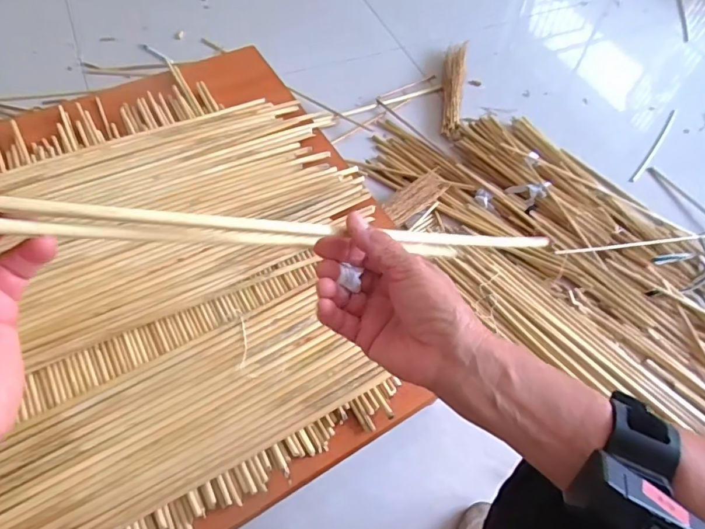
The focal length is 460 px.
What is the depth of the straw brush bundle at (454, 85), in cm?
108.5
